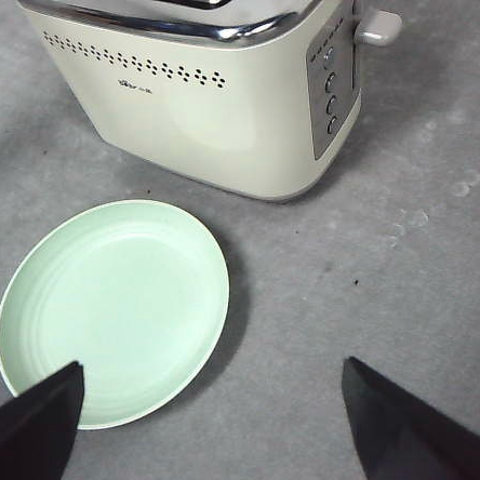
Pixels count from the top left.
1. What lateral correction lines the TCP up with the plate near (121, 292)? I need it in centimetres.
7.9 centimetres left.
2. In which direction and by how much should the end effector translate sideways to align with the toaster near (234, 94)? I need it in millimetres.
13 millimetres right.
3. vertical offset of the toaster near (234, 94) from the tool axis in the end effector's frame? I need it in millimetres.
56 millimetres up.
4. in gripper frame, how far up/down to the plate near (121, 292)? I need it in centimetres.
10.8 centimetres down.
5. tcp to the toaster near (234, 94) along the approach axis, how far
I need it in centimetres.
23.4 centimetres.
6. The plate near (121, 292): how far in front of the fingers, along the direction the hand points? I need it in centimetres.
27.8 centimetres.
